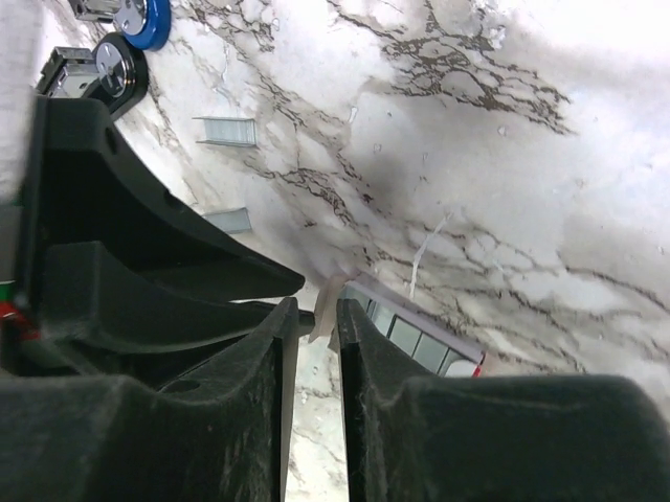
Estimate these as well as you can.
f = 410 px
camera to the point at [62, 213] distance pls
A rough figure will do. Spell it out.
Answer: one hundred eight millimetres
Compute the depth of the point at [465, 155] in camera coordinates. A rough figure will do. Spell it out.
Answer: one hundred forty-eight millimetres
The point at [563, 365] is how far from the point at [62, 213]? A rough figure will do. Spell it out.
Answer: one hundred seventy-two millimetres
